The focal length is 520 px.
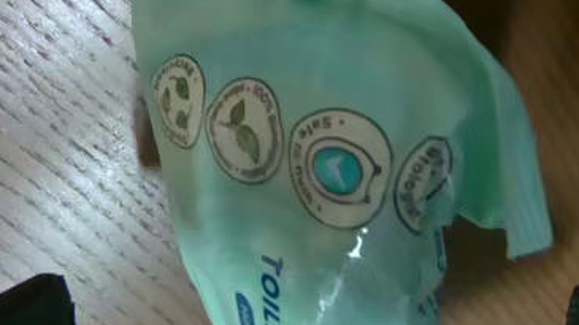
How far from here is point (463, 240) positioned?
129 millimetres

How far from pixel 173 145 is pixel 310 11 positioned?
30 mm

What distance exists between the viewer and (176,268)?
0.439 feet

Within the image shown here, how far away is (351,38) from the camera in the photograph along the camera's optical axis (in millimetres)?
64

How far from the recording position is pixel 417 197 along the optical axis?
0.061 meters

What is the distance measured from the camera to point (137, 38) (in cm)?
8.7

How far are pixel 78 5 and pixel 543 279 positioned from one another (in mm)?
130

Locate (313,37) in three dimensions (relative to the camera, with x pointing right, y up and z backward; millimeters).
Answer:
(3, 16, -66)

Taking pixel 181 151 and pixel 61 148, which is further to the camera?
pixel 61 148

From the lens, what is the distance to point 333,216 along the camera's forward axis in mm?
64

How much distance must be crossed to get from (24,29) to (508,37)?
96 mm

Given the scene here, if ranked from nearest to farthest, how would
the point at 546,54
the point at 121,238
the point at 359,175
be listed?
1. the point at 359,175
2. the point at 546,54
3. the point at 121,238

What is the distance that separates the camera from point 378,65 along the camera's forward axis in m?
0.062

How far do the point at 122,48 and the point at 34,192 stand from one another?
0.043 m

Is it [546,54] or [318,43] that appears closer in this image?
[318,43]

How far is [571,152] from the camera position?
0.115 m

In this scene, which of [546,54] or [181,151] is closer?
[181,151]

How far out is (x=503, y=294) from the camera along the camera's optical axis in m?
0.139

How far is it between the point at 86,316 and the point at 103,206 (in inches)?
1.48

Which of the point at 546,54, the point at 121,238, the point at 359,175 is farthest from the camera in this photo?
the point at 121,238

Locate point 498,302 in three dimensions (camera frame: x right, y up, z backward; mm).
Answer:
(57, -38, -140)

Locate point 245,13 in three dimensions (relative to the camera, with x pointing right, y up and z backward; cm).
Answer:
(-0.6, 2.1, -7.2)

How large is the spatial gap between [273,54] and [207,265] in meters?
0.035
